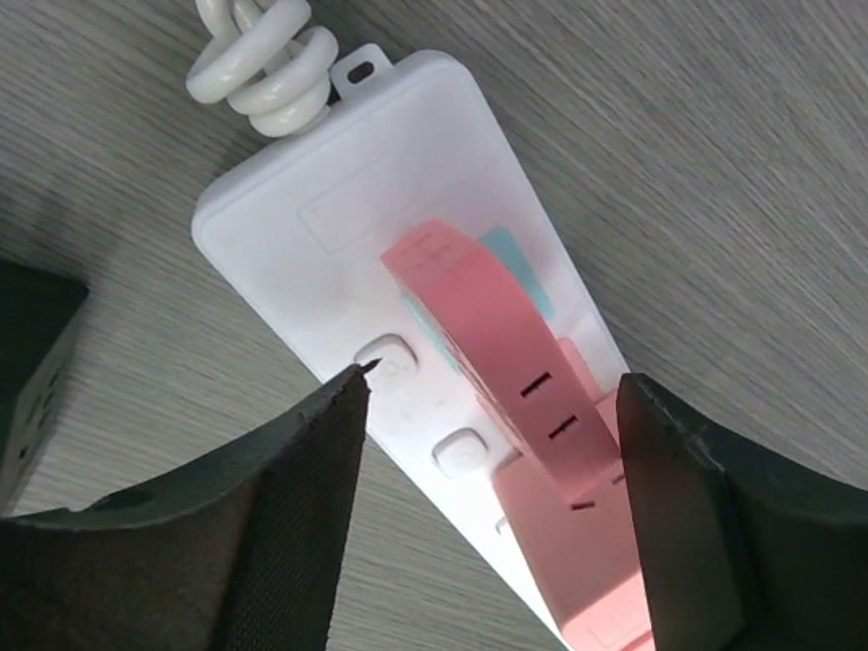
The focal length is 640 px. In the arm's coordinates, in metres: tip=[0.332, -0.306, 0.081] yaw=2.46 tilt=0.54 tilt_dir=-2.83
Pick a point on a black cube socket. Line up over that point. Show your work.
Black cube socket: at (36, 304)
Where the gripper would land: (496, 389)
Gap right in the image ~ -0.104 m
Gap up in the image ~ 0.015 m
Image right, in the arm's axes = (cos(yaw), sin(yaw)) = (cos(2.46), sin(2.46)) = (-0.777, 0.630)
Image up, in the arm's axes = (-sin(yaw), cos(yaw)) = (-0.630, -0.777)
Move = gap right * image right + gap up * image up = -0.104 * (-0.777, 0.630) + 0.015 * (-0.630, -0.777) = (0.071, -0.077) m
Target = tip + move = (0.332, -0.306) + (0.071, -0.077) = (0.403, -0.383) m
Length of the move = sqrt(0.071**2 + (-0.077)**2) = 0.105 m
Lined up to begin with (within 0.02 m)? 0.105 >= 0.02, so no
